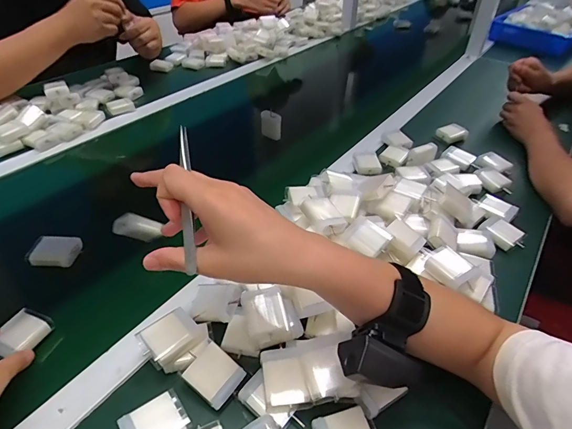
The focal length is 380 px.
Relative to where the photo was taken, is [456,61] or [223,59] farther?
[456,61]

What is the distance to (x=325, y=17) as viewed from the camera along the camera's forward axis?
1310 millimetres

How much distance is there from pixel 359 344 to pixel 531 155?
580 mm

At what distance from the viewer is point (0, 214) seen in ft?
3.860

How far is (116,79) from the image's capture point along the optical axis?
0.881m

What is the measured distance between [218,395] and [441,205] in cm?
38.1

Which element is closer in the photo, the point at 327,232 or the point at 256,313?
the point at 256,313

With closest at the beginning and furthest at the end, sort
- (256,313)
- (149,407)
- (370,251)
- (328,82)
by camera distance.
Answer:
(149,407)
(256,313)
(370,251)
(328,82)

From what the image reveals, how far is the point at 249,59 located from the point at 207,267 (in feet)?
3.000

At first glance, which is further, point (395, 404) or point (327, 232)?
point (327, 232)

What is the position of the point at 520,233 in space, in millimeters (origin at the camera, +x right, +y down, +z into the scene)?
(328, 26, 532)

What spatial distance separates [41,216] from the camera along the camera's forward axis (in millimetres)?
1222

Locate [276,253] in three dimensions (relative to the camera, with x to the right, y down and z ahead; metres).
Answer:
(-0.007, 0.028, 0.277)

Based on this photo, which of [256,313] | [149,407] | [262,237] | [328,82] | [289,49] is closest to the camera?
[262,237]

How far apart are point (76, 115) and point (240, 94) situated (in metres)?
1.014

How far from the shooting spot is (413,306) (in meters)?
0.310

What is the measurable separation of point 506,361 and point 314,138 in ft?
5.377

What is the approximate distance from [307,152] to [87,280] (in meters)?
1.169

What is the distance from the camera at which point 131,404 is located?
351 millimetres

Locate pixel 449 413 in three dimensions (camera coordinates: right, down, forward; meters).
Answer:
(0.151, 0.183, 0.350)

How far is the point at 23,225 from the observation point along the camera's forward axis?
3.973 feet

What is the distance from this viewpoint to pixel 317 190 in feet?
1.705

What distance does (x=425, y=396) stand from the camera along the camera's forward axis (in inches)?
14.05
